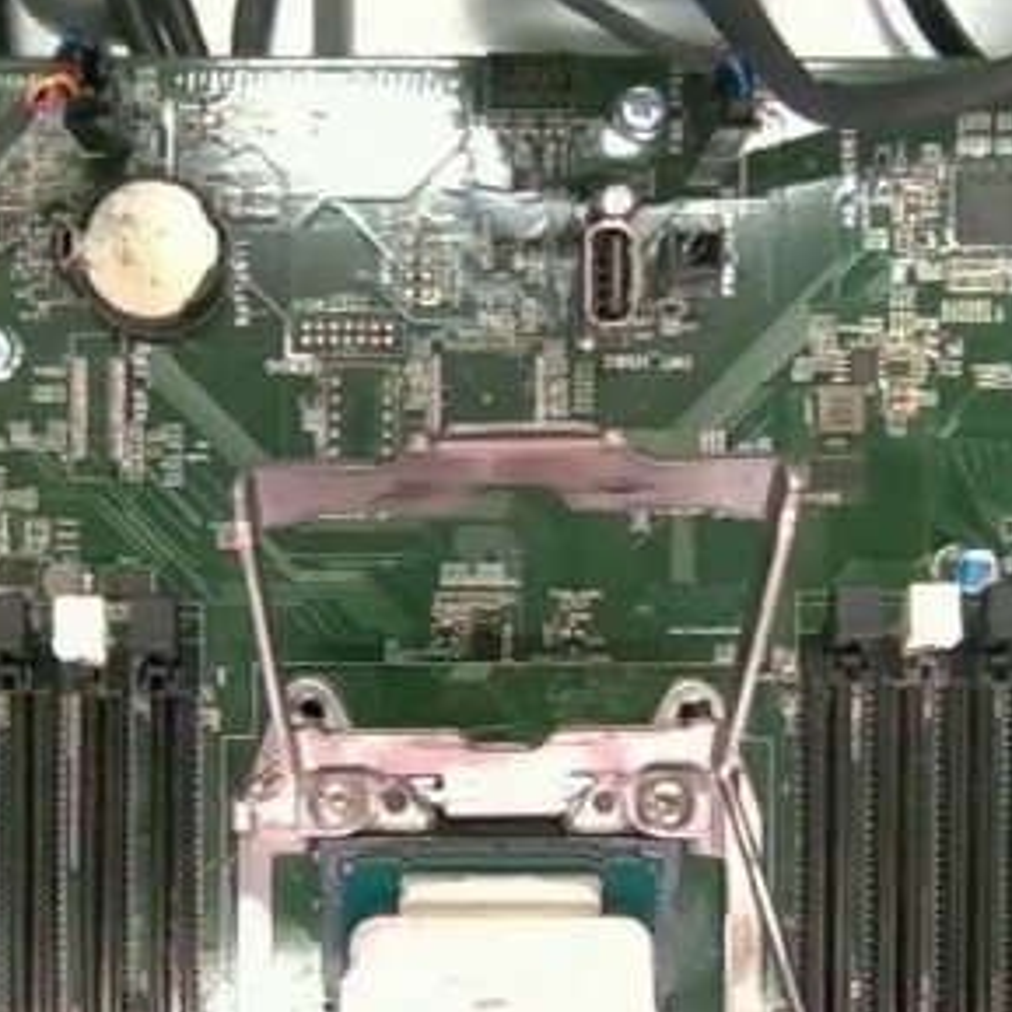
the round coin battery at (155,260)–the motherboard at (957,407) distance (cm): 11.9
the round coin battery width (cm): 2.3
